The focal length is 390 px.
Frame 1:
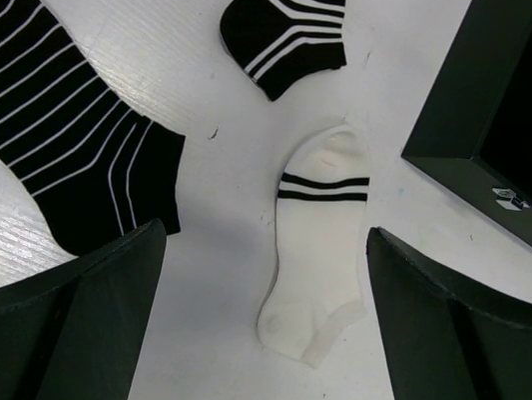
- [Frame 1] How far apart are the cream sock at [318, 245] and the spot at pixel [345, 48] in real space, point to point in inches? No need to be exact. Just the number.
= 6
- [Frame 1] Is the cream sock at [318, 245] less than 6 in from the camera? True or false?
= False
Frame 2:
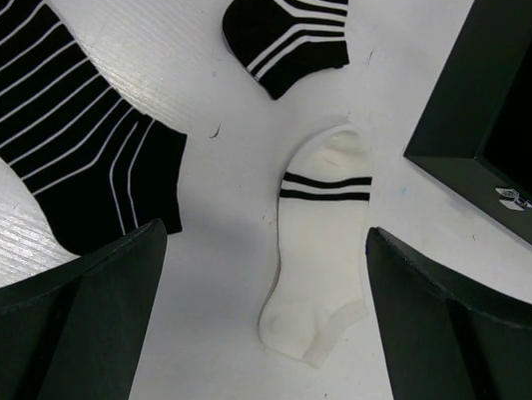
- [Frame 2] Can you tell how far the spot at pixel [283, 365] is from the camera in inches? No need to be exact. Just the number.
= 13
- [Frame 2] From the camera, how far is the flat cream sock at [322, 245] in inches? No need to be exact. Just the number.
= 12
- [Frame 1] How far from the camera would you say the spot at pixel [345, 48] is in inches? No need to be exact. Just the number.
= 12
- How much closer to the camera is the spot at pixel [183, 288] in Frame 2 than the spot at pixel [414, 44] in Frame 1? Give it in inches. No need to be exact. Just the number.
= 2
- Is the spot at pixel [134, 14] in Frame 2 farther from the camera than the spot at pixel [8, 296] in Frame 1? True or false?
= True
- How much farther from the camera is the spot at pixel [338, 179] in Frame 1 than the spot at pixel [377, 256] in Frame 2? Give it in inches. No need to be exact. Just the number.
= 7
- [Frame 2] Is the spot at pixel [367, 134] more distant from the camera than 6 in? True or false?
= True
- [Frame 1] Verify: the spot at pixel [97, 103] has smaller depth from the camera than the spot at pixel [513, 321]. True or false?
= False
